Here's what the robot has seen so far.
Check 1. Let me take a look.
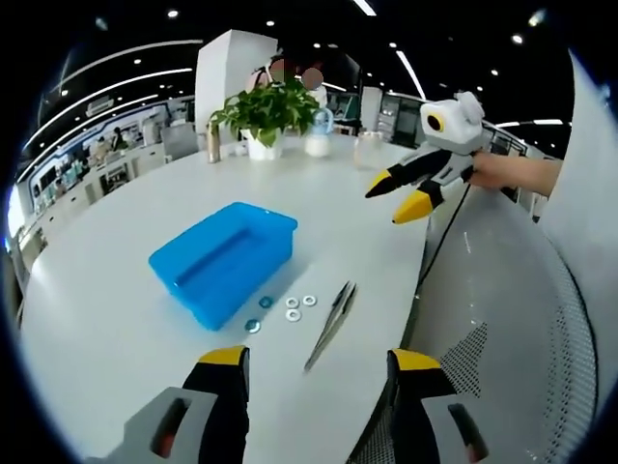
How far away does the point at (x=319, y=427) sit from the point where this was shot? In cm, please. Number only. 12.5
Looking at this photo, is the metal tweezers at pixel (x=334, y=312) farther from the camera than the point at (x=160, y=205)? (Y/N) N
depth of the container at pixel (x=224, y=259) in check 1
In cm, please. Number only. 26.9
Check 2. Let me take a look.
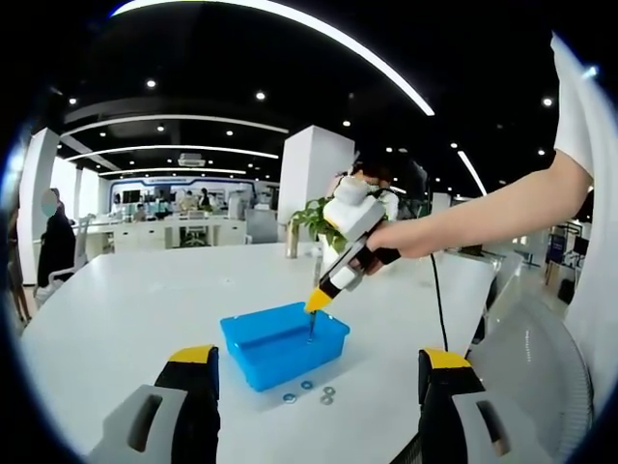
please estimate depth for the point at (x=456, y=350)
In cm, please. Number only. 29.8
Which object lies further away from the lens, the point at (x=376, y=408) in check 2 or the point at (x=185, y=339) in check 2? point at (x=185, y=339) in check 2
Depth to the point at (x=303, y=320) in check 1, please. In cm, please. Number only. 21.2
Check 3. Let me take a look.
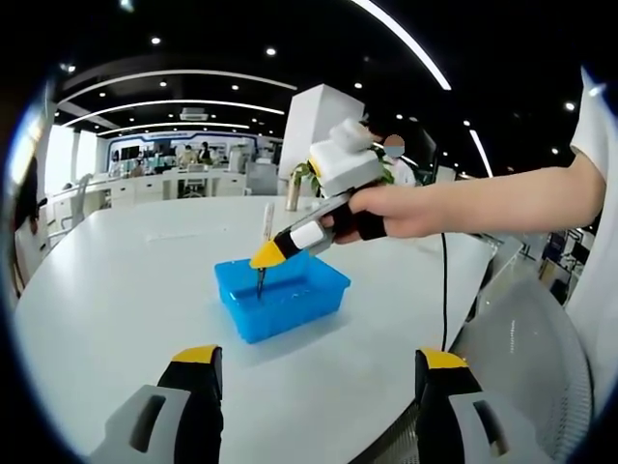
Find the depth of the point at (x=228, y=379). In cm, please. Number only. 16.8
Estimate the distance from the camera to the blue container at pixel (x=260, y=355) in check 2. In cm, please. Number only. 28.1
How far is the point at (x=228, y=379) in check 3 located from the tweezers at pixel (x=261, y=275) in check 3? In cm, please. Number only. 13.4
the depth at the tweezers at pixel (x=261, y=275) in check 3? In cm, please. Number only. 25.0
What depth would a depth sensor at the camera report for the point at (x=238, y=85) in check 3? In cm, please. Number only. 261.2
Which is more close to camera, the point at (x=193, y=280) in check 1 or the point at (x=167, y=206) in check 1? point at (x=193, y=280) in check 1
